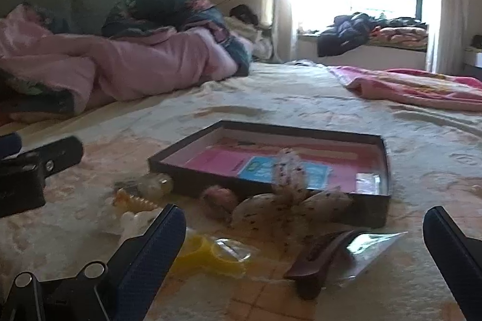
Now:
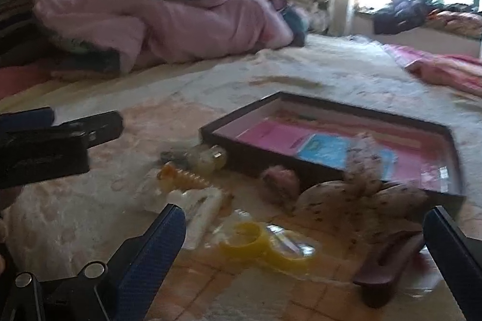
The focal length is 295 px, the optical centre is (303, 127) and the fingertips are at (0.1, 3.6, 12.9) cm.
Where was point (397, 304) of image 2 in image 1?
[328, 295]
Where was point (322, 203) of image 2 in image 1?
[256, 214]
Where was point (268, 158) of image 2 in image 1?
[209, 180]
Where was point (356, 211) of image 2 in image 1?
[287, 218]
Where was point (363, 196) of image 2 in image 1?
[293, 205]
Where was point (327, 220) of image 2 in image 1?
[263, 229]
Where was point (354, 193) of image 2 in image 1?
[284, 203]
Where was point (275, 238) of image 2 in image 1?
[216, 246]
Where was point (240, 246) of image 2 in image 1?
[185, 255]
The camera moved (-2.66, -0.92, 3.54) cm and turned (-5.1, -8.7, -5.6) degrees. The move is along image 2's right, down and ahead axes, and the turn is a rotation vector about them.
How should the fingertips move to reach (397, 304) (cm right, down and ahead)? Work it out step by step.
Match in image 1: (328, 295)
Lens distortion: too large to triangulate
Depth ~ 17.2 cm
Right of the camera ~ 6.6 cm
Down from the camera ~ 12.5 cm
Offset = (right, down, depth) - fingertips = (6.6, 12.5, 17.2) - (0.1, 3.6, 12.9) = (6.5, 8.9, 4.3) cm
Between the fingers? no
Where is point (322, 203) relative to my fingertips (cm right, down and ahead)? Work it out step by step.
Match in image 1: (256, 214)
Lens distortion: too large to triangulate
Depth ~ 24.3 cm
Right of the camera = (x - centre x) * depth / focal length = (322 - 303) * 24.3 / 295 = 1.6 cm
Down from the camera = (y - centre y) * depth / focal length = (203 - 127) * 24.3 / 295 = 6.3 cm
Offset = (right, down, depth) - fingertips = (1.6, 6.3, 24.3) - (0.1, 3.6, 12.9) = (1.5, 2.7, 11.4) cm
Between the fingers? no
